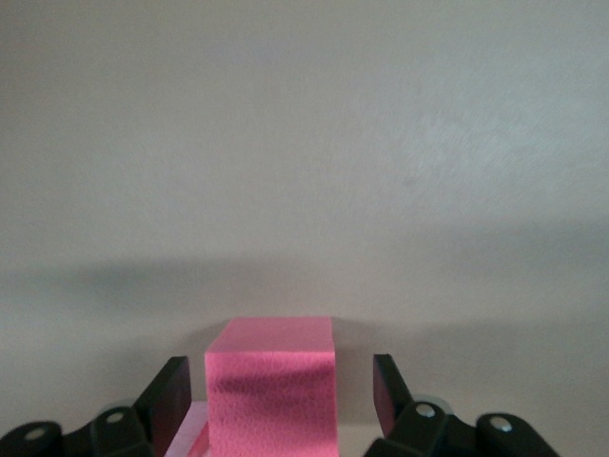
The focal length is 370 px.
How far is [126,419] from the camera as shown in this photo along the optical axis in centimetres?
10.5

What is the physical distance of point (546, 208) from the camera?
0.701ft

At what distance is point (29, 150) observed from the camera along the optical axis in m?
0.223

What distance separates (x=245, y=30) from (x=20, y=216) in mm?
179

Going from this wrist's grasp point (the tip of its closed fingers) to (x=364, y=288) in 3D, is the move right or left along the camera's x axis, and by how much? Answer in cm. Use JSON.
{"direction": "right", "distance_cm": 4.5}

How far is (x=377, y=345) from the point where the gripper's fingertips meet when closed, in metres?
0.079

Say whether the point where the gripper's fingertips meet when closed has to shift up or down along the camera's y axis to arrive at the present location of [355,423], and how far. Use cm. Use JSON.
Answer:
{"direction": "down", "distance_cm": 5.8}

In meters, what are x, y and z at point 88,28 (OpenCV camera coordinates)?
(-0.131, -0.121, 0.218)

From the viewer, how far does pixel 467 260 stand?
0.712ft

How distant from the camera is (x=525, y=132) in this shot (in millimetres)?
212

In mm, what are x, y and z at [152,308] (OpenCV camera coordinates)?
(-95, 49, 226)

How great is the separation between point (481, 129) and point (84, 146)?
0.780 feet

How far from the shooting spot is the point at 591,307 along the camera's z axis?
0.215 meters

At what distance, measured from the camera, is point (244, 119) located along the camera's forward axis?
0.218 metres

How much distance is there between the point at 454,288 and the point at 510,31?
0.500ft

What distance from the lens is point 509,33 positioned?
0.689 feet

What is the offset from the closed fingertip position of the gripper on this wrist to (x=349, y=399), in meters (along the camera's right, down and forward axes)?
(0.037, 0.043, 0.060)

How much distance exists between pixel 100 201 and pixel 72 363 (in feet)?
0.340

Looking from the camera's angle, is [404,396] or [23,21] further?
[23,21]

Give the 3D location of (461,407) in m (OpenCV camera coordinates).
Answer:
(0.093, 0.107, 0.221)

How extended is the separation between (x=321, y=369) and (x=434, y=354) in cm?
9.5

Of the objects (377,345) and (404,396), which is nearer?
(404,396)

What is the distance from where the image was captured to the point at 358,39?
213 mm

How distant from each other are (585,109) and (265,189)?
191 mm
